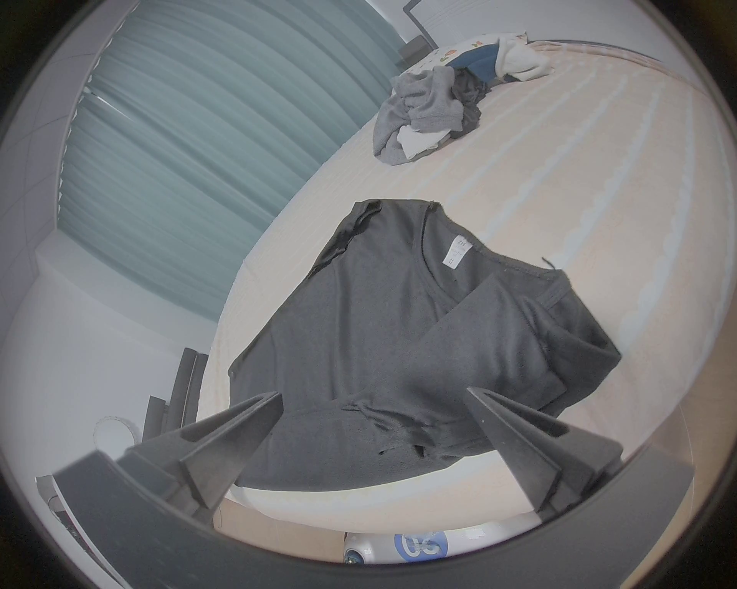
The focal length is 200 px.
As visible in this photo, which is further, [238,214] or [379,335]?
[238,214]

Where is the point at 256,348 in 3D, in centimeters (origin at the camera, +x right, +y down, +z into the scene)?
(-26.2, 12.7, 42.1)

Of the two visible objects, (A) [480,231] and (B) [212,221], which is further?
(B) [212,221]

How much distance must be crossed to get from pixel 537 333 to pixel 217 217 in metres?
1.974

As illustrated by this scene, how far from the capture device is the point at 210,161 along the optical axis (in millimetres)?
1041

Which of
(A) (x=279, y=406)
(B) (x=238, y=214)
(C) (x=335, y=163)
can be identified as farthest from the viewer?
(B) (x=238, y=214)

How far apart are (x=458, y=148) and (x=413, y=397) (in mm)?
375

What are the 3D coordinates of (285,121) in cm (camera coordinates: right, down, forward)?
(-56.5, -118.7, 102.8)

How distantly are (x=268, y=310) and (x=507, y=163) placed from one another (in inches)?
22.12

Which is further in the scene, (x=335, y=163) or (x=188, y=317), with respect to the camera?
(x=188, y=317)

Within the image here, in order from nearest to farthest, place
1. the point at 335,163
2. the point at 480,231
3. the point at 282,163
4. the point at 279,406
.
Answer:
the point at 279,406 → the point at 480,231 → the point at 335,163 → the point at 282,163

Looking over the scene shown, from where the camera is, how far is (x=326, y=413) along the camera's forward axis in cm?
20.4

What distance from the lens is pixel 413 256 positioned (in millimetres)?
230

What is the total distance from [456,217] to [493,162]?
0.361 ft

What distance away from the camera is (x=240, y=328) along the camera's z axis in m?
0.612

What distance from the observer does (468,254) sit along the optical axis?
0.581 ft

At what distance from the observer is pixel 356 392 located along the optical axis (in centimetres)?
19.7

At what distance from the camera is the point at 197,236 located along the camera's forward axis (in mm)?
1397

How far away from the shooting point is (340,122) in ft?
3.690

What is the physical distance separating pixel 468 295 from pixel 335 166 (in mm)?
898

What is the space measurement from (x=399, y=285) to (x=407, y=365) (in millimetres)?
97

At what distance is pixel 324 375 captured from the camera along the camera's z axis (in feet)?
0.789

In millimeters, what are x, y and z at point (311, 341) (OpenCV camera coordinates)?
(-85, 71, 290)
